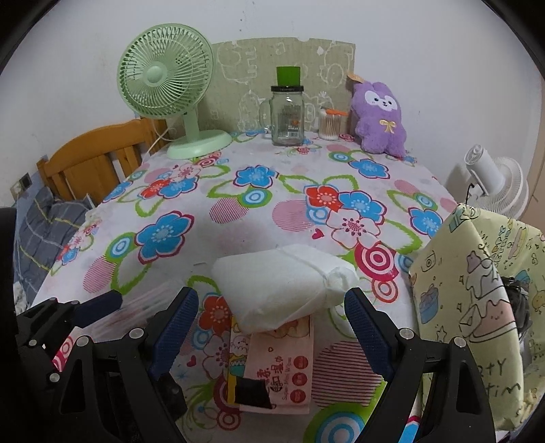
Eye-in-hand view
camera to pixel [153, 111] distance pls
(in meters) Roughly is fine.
Roughly 0.33 m.

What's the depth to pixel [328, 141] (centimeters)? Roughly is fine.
48 cm or so.

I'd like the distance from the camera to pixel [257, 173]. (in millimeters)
348 mm or so.

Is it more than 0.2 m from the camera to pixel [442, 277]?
No.

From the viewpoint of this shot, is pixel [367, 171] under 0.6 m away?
Yes.

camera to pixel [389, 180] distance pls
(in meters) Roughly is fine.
0.33 m from the camera.

